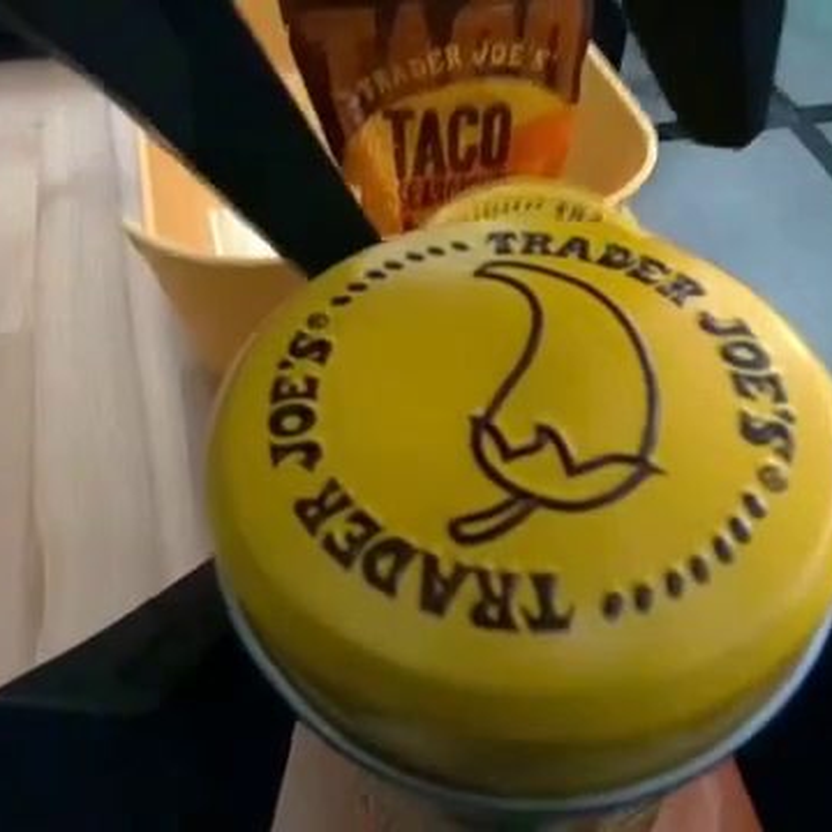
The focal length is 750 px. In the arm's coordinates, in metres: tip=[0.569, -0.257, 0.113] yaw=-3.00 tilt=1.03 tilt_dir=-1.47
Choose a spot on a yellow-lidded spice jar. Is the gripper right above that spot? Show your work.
Yellow-lidded spice jar: pixel (532, 544)
Going straight down, the gripper lands at: (490, 546)
Gap right in the picture ≈ -0.006 m, ignoring height (the point only appears right of the landing spot because of the viewpoint)
Gap up in the picture ≈ -0.025 m
Picture right, in the arm's axes = (cos(yaw), sin(yaw)) = (cos(-3.00), sin(-3.00)) = (-0.990, -0.141)
Picture up, in the arm's axes = (-sin(yaw), cos(yaw)) = (0.141, -0.990)
Move = gap right * picture right + gap up * picture up = -0.006 * (-0.990, -0.141) + (-0.025) * (0.141, -0.990) = (0.002, 0.026) m
New position = tip + move = (0.569, -0.257) + (0.002, 0.026) = (0.571, -0.231) m
Distance to move = sqrt(0.002^2 + 0.026^2) = 0.026 m
Lined up (within 0.02 m)? 0.026 >= 0.02, so no
